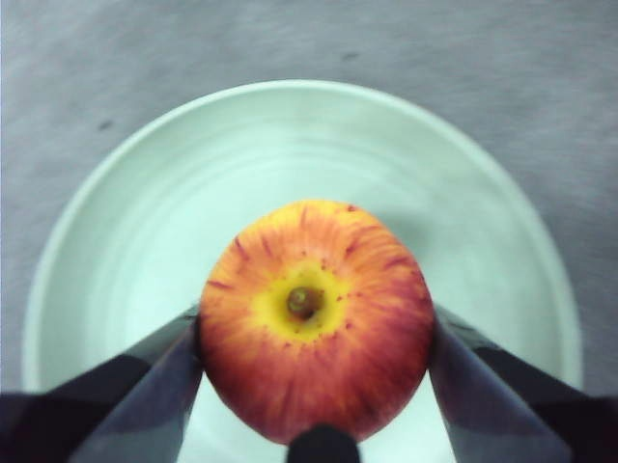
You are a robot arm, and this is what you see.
1. What's the straight distance from the spot at pixel 446,401 over to the green plate located at 146,193 in mm? No need to be exact. Use a full sentence.
The Euclidean distance from the spot at pixel 446,401 to the green plate located at 146,193 measures 155 mm.
2. From the camera, how far is the apple located at 313,318 in mm? No need to be exact. Use a full sentence.
The distance from the camera to the apple located at 313,318 is 110 mm.
3. Can you estimate how far the apple located at 313,318 is from the spot at pixel 539,145 in mm? No need to be exact. Use a full sentence.
The straight-line distance between the spot at pixel 539,145 and the apple located at 313,318 is 138 mm.
4. Is the green plate located at 146,193 more than 90 mm from where the picture was taken? (yes/no)
Yes
5. What's the depth of the spot at pixel 184,397 in this frame in mm? No need to be exact. Use a full sentence.
The z-distance from the camera to the spot at pixel 184,397 is 109 mm.
6. How far does the spot at pixel 307,114 lie from the point of view of this shot in mm? No need to be exact. Use a full sentence.
The distance between the lens and the spot at pixel 307,114 is 199 mm.
7. Is it the spot at pixel 446,401 or the spot at pixel 282,21 that's farther from the camera? Use a full sentence.
Of the spot at pixel 446,401 and the spot at pixel 282,21, the more distant from the viewpoint is the spot at pixel 282,21.
